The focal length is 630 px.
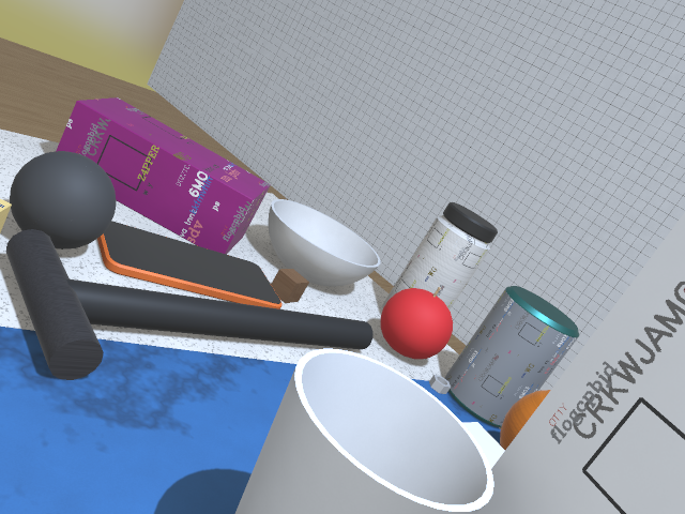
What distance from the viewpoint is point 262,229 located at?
2.323 ft

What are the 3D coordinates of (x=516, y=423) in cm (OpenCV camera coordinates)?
(13.1, 12.6, 47.7)

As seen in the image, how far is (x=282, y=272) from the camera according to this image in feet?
1.844

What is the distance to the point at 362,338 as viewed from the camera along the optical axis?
0.534 m

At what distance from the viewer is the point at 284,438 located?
0.234m

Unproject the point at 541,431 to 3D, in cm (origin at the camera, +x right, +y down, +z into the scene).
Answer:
(8.2, 7.2, 26.1)

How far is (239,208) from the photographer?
1.833 ft

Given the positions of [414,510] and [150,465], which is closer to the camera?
[414,510]

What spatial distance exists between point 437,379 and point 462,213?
162 millimetres

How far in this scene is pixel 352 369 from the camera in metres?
0.288

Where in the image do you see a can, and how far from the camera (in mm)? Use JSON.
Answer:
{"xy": [510, 354], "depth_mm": 537}

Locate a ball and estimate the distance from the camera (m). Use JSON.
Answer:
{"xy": [63, 198], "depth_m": 0.403}

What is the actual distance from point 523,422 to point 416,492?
216 millimetres

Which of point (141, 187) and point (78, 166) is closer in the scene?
point (78, 166)

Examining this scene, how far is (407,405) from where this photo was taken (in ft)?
0.962

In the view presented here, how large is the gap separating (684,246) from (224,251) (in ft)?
1.342

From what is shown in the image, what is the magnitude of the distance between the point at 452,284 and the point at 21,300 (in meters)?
0.393

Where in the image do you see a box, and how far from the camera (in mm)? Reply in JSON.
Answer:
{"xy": [165, 174], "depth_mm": 556}

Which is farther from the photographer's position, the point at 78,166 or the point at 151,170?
the point at 151,170

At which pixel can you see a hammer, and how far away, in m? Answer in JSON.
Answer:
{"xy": [146, 312], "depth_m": 0.390}

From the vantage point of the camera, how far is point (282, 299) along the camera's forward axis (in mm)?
562
